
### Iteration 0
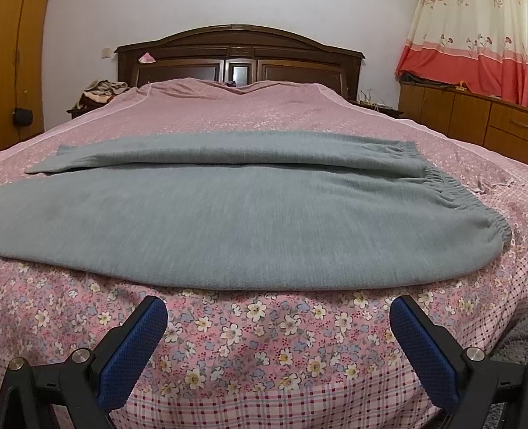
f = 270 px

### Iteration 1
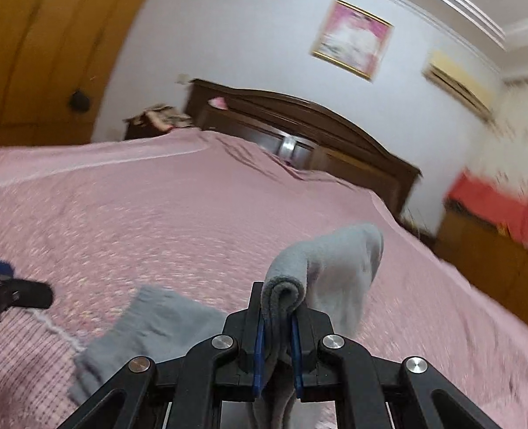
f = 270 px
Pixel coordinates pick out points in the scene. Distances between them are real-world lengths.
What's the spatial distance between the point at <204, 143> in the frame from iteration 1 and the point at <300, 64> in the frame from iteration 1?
roughly 105.7 centimeters
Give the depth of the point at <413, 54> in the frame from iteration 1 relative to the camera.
roughly 181.5 centimeters
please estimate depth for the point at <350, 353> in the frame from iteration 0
roughly 11.6 centimeters
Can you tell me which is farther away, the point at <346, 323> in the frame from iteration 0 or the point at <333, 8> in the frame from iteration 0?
the point at <333, 8> in the frame from iteration 0
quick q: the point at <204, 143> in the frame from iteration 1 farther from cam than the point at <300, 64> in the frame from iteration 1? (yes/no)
no
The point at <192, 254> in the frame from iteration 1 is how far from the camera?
roughly 39.5 centimeters
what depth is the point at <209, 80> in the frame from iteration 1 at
roughly 200.1 centimeters
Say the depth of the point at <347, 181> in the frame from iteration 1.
roughly 205.6 centimeters
